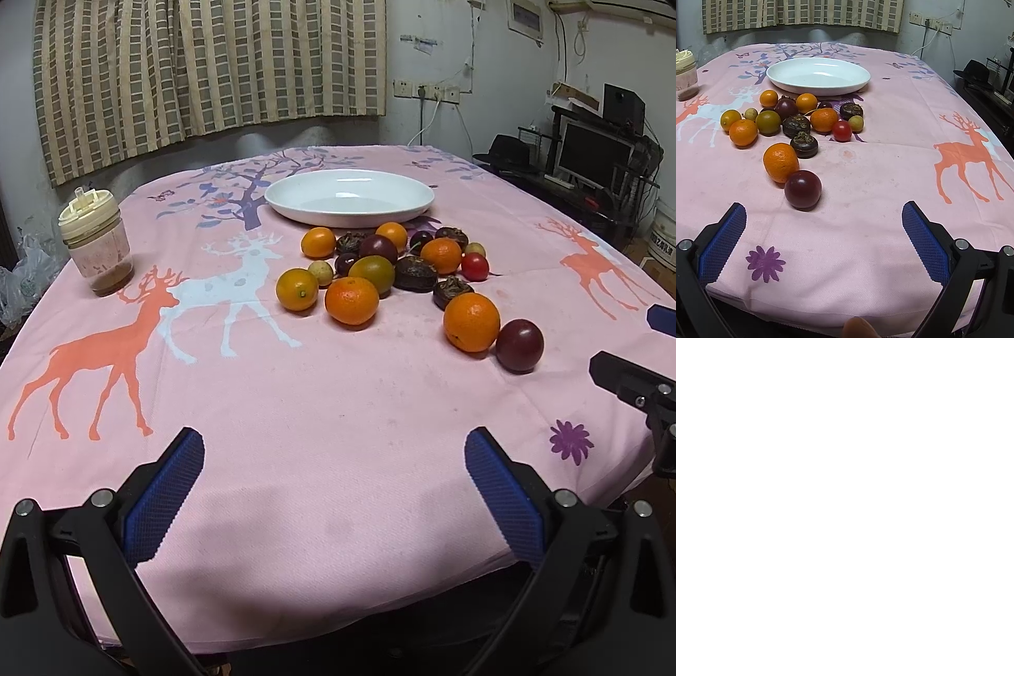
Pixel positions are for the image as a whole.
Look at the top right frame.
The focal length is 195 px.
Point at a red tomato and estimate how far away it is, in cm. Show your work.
Location: (841, 131)
Endpoints: (839, 141), (844, 120)
Size in pixels = sqrt((844 - 839)^2 + (141 - 120)^2) = 22 px
Physical size: about 3.2 cm
Depth = focal length * physical size / size in pixels = 195 * 3.2 / 22 = 28.4 cm
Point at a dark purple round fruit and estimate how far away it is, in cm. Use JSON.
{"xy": [803, 190], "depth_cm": 18.0}
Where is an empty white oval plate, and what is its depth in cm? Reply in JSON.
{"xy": [817, 76], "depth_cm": 49.7}
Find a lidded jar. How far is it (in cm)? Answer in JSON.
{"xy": [683, 75], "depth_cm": 35.8}
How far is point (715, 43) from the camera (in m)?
1.214
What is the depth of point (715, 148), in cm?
26.3
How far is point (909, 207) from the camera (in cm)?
10.0
